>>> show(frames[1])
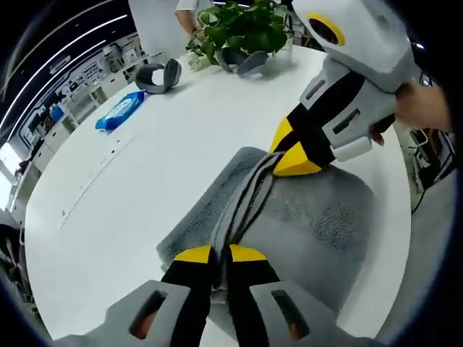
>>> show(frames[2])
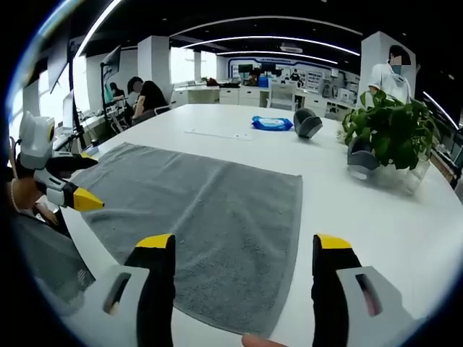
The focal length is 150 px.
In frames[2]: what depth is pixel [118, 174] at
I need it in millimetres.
339
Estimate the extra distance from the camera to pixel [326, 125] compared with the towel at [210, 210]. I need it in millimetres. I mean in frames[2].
496
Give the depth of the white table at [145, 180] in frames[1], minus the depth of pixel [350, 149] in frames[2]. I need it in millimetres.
-222
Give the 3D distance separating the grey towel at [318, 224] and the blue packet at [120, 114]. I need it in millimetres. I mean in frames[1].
492
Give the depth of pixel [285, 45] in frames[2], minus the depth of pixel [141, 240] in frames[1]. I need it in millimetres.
3980
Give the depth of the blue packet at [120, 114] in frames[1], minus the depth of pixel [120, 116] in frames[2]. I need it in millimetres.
-1379
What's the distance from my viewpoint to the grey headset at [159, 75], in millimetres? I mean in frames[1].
566
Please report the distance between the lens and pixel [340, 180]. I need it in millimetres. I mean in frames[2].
341
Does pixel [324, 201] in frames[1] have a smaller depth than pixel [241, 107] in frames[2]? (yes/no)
Yes.
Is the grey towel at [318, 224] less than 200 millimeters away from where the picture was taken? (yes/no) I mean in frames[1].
Yes.
